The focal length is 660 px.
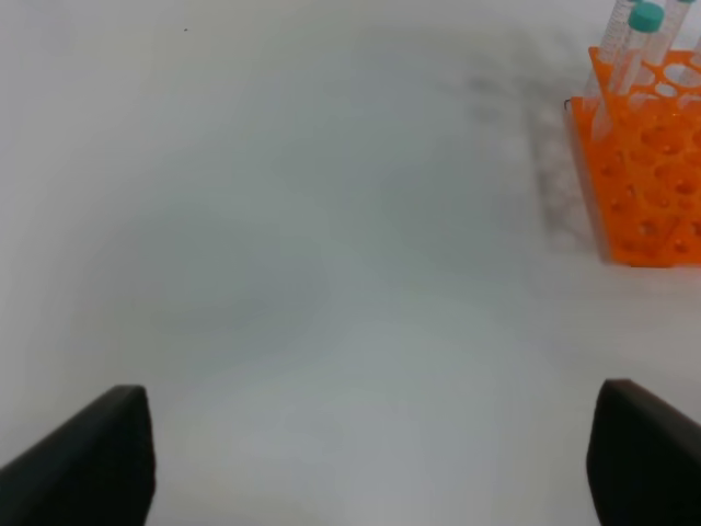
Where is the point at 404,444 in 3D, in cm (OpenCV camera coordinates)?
(2.8, 10.5, 39.5)

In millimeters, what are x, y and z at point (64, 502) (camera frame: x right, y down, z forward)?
(-37, 29, 84)

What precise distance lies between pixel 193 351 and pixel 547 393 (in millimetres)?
226

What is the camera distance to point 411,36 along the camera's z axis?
0.645 m

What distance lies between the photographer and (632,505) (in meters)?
0.090

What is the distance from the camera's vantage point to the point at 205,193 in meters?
0.510

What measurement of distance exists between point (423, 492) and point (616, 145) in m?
0.300

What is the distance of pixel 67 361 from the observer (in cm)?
41.8

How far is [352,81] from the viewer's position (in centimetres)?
60.0

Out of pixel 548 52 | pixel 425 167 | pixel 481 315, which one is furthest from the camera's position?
pixel 548 52

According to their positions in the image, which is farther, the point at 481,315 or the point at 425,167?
the point at 425,167

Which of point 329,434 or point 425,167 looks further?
point 425,167

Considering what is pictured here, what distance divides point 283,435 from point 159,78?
355 millimetres

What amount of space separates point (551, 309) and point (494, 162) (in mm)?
144

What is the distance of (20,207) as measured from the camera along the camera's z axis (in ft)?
1.616

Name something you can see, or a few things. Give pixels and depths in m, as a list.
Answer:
- rack [646, 175]: 0.461 m

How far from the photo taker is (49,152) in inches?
20.79

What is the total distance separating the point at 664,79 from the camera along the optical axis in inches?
19.95
